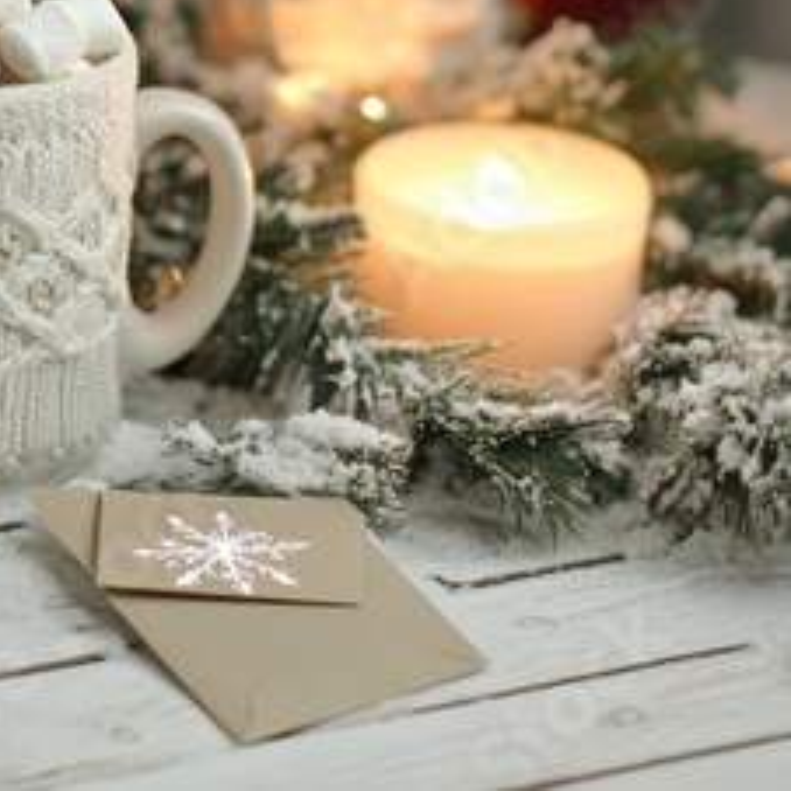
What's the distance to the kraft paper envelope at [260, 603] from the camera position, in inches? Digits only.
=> 28.6
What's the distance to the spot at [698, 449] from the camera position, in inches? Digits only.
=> 29.6
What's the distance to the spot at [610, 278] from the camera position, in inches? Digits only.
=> 32.0
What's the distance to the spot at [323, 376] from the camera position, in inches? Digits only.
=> 31.2
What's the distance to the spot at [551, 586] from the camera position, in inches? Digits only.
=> 29.3
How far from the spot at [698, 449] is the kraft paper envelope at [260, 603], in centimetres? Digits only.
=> 9.9
